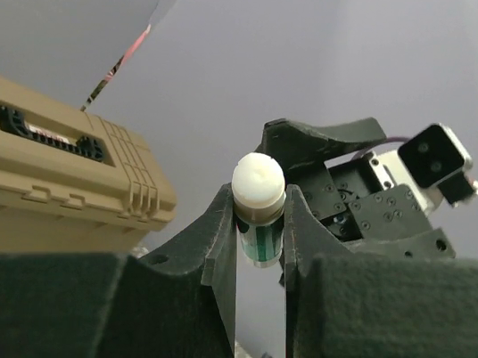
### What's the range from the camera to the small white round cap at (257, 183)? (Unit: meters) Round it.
roughly 0.11 meters

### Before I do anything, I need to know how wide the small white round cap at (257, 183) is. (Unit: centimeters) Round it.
roughly 2 centimeters

